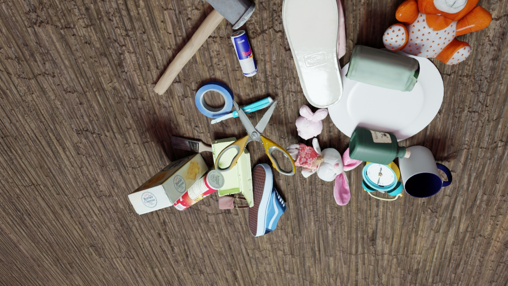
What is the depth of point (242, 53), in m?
0.759
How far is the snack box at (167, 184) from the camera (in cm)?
92.3
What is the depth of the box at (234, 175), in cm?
96.6
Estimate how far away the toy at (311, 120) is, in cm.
83.4
